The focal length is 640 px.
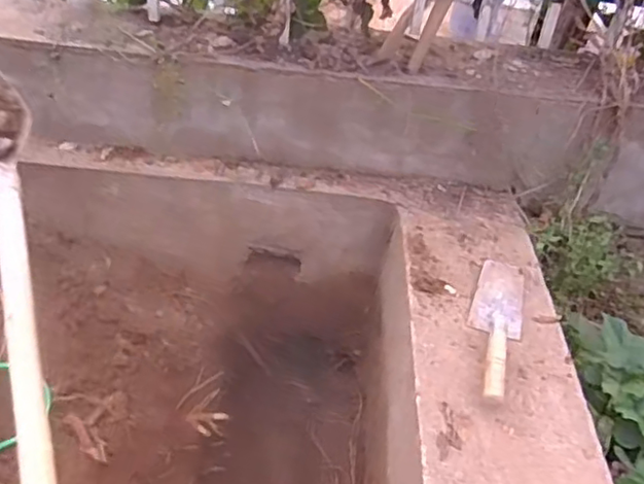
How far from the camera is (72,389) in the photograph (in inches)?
48.58

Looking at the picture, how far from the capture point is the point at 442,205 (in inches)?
52.30

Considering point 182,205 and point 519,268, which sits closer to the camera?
point 519,268

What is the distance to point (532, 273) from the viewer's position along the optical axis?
1.19 m

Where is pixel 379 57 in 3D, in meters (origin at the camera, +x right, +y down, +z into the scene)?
(0.116, -0.377, 1.302)

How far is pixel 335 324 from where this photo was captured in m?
1.57

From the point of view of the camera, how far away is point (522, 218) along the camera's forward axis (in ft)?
4.38

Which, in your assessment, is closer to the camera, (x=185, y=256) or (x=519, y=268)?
(x=519, y=268)

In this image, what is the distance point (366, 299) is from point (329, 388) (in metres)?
0.34

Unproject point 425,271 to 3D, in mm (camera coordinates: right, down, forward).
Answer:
(186, 53, 1148)

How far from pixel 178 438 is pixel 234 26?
0.84 metres

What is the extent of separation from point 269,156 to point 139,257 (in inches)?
15.30

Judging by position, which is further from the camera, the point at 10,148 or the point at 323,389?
the point at 323,389

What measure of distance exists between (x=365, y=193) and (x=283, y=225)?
0.640ft

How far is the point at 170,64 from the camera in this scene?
1.22 meters

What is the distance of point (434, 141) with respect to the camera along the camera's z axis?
133.0cm

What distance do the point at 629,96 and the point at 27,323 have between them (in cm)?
115.1

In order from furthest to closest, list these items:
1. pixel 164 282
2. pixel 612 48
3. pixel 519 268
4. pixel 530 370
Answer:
pixel 164 282
pixel 612 48
pixel 519 268
pixel 530 370

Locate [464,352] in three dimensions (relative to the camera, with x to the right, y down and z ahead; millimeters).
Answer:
(225, 174, 1006)

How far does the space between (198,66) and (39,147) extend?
1.227 ft

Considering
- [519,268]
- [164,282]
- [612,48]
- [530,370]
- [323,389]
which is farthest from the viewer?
[323,389]

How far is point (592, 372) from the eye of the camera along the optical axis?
3.595 ft

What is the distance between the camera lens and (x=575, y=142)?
51.34 inches
